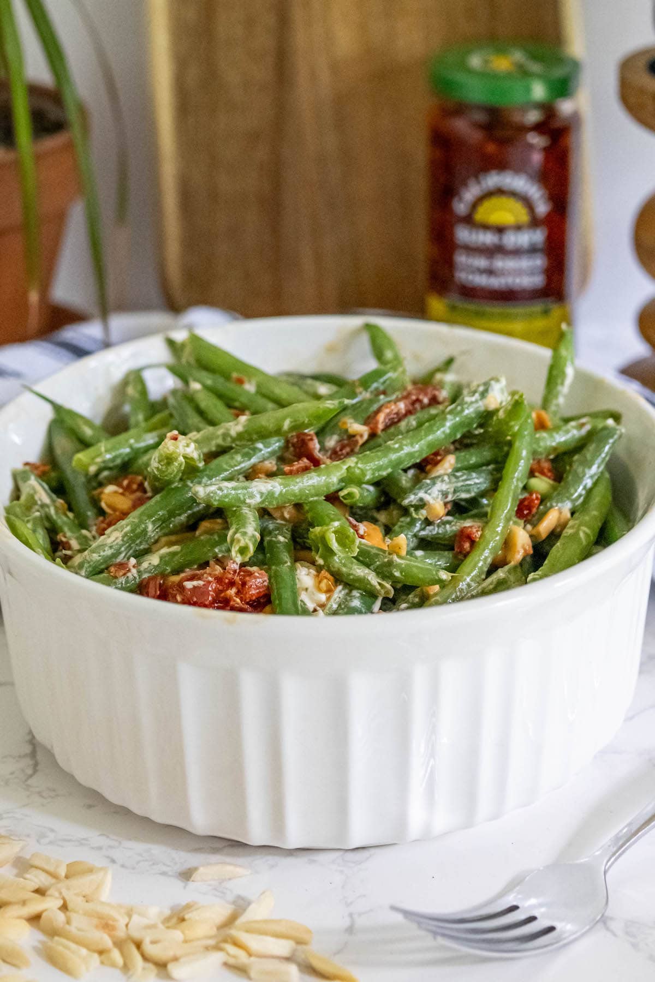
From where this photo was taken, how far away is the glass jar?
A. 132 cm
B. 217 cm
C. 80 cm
C.
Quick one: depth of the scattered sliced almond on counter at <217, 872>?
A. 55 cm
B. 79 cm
A.
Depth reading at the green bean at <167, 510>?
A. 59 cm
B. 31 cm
A.
